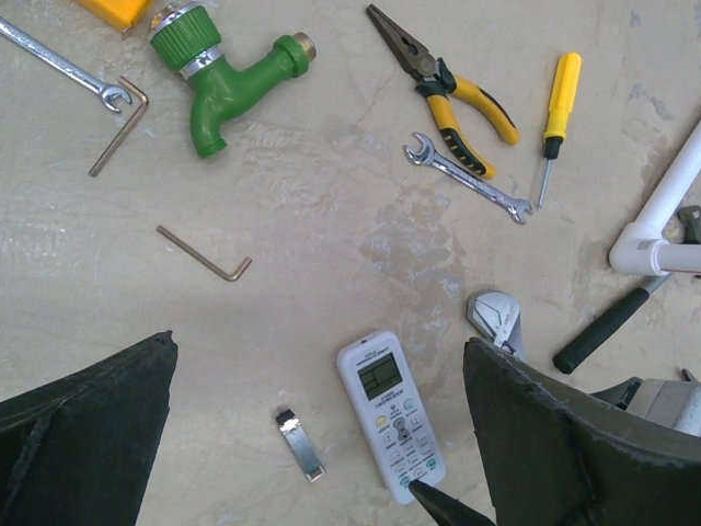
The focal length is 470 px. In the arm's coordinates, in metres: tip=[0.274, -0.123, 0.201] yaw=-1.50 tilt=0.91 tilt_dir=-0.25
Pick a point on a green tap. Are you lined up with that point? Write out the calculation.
Green tap: at (225, 77)
Where the gripper would land if lowered vertically: (228, 303)
Error right in the picture ≈ -0.008 m
Error up in the picture ≈ 0.141 m
Picture right, in the arm's axes = (cos(yaw), sin(yaw)) = (cos(-1.50), sin(-1.50)) = (0.071, -0.997)
Picture up, in the arm's axes = (-sin(yaw), cos(yaw)) = (0.997, 0.071)
Move = error right × picture right + error up × picture up = -0.008 × (0.071, -0.997) + 0.141 × (0.997, 0.071) = (0.140, 0.018) m
New position = tip + move = (0.274, -0.123) + (0.140, 0.018) = (0.414, -0.105) m
Length of the move = √(0.140² + 0.018²) = 0.141 m
Lined up (within 0.02 m)? 0.141 ≥ 0.02, so no
